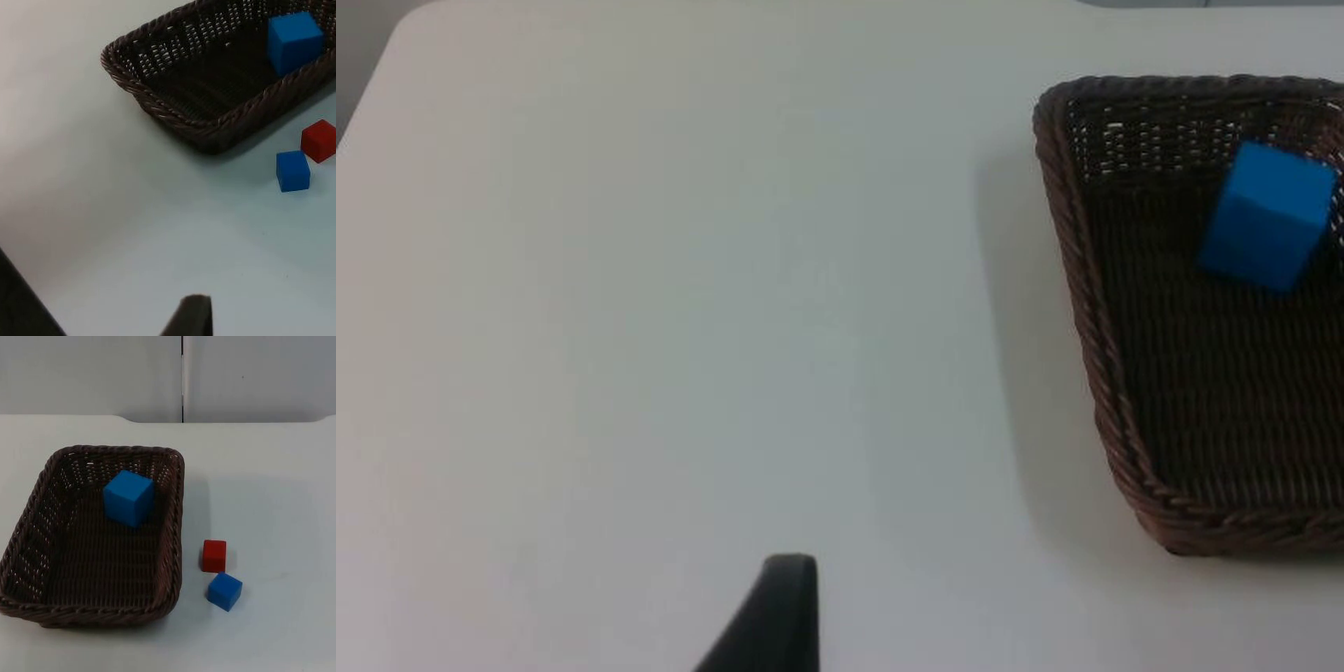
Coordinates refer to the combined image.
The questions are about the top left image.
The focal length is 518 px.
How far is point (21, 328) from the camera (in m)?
1.294
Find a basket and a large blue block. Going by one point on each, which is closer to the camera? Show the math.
Basket: pixel (174, 112), depth ~ 50.7 cm
Large blue block: pixel (293, 43), depth ~ 59.0 cm
Comparison: 50.7 < 59.0
Closer: basket
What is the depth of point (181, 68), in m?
0.642
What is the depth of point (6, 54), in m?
0.690
